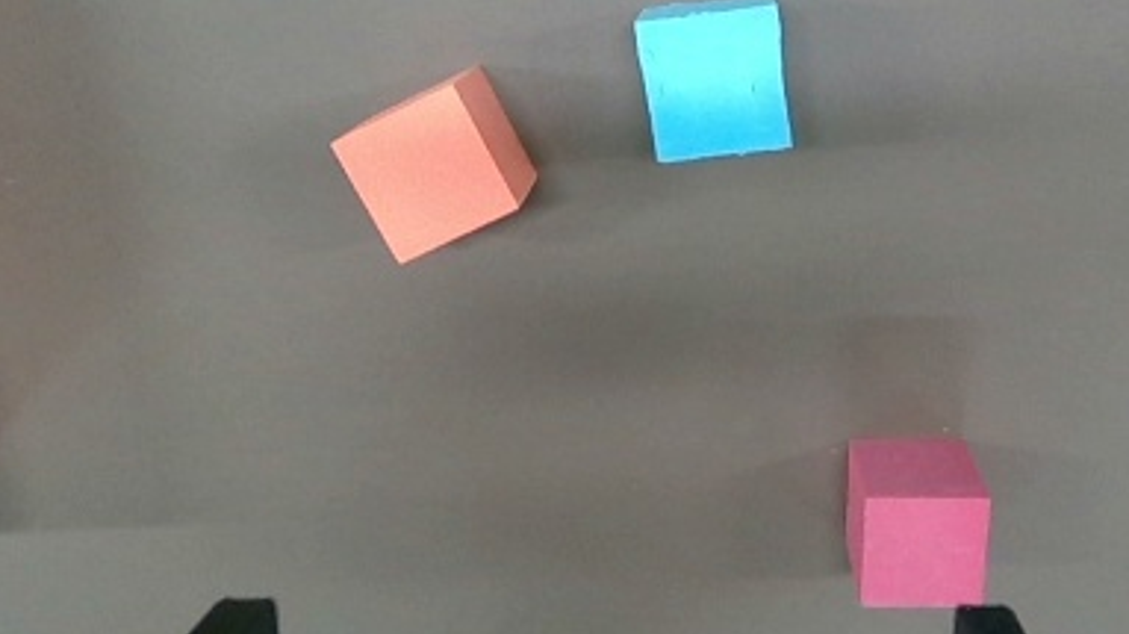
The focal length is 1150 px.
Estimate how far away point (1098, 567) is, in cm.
60.3
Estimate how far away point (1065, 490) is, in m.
0.59
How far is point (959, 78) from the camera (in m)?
0.54
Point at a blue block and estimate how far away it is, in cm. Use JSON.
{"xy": [705, 54], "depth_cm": 47.1}
